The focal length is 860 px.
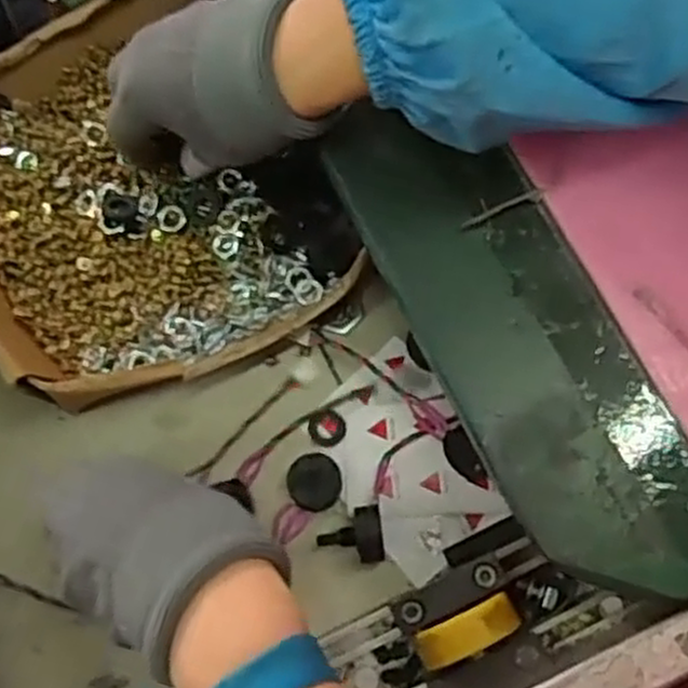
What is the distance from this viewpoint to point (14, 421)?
0.462 meters

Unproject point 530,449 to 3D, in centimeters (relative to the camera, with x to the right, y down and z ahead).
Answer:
(7.9, 4.5, 36.1)

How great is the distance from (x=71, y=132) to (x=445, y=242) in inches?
9.21

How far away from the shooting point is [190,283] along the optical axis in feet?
1.477

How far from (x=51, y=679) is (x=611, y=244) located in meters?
0.343

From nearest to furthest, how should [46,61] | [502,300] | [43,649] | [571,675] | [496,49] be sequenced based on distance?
[496,49] < [571,675] < [502,300] < [43,649] < [46,61]

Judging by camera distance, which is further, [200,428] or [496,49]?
[200,428]

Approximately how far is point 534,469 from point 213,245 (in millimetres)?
205

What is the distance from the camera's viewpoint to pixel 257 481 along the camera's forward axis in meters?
0.441

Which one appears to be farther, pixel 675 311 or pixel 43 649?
pixel 43 649

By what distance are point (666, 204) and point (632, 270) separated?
3.7 cm

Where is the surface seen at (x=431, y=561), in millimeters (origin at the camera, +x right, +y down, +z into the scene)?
(44, 109, 429)

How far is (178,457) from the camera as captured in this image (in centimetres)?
44.8

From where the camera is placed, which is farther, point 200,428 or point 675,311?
point 200,428

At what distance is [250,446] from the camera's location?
0.444 metres

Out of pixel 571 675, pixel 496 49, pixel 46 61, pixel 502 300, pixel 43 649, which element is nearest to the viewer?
pixel 496 49

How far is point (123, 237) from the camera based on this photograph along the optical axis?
1.502 ft

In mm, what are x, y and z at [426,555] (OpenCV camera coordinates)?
(41, 107, 430)

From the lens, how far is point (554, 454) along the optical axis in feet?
1.181

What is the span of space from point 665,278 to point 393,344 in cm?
14.6

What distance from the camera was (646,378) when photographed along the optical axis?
0.363 meters

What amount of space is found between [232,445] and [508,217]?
181mm

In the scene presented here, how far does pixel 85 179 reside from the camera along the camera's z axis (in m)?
0.472
